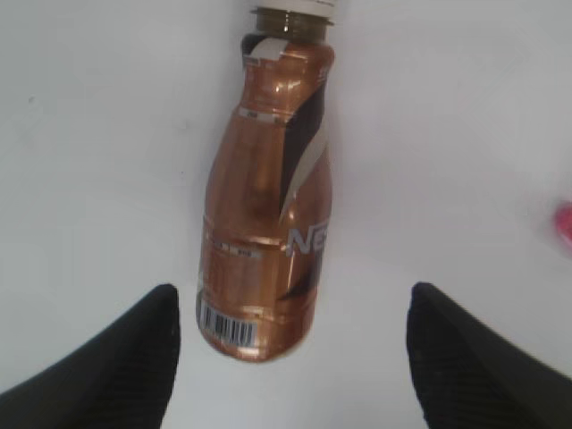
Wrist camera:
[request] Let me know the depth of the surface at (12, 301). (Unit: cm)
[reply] The depth is 25.7 centimetres.
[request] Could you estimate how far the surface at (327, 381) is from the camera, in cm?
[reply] Roughly 27.6 centimetres from the viewpoint.
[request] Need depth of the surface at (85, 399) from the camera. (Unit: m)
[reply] It's roughly 0.069 metres from the lens.
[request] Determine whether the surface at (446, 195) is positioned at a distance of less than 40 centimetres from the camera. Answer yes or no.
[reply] Yes
